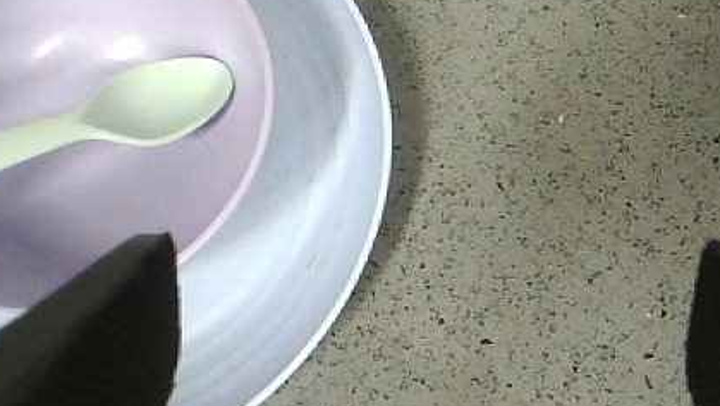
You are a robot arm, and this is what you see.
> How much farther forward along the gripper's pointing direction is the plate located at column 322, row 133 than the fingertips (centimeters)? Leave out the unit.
20.1
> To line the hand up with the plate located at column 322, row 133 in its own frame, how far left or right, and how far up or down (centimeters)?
left by 4.5 and down by 6.5
